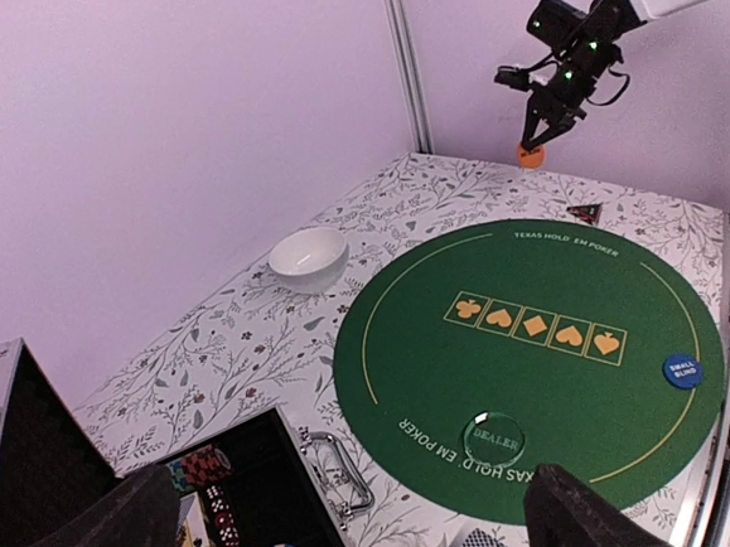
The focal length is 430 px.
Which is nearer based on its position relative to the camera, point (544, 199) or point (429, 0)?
point (544, 199)

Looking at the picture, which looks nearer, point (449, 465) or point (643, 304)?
point (449, 465)

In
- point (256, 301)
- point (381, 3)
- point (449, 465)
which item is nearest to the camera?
point (449, 465)

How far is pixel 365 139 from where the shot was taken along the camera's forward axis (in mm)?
879

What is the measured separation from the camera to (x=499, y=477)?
0.35 m

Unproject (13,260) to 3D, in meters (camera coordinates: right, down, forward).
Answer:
(-0.452, -0.018, 0.424)

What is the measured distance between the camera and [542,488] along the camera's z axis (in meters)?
0.09

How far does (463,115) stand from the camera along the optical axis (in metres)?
0.90

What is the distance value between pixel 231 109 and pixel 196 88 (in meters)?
0.07

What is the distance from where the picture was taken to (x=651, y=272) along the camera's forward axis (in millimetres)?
502

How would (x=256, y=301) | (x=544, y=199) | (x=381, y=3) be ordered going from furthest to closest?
(x=381, y=3) > (x=544, y=199) > (x=256, y=301)

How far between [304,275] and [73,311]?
0.34m

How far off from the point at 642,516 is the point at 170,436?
515 millimetres

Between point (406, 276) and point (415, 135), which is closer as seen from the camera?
point (406, 276)

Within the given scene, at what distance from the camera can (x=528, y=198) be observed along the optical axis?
0.71 m

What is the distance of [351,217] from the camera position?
79.3 cm

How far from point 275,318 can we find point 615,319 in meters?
0.46

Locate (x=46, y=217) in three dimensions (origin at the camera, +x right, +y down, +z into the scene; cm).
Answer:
(-41.3, -7.4, 44.9)

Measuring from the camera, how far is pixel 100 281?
53.1 centimetres

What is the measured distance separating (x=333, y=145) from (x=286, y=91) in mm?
156

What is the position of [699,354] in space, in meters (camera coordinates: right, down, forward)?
(0.381, 0.091, 0.383)

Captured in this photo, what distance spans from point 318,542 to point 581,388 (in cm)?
30.1

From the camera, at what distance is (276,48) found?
25.70 inches
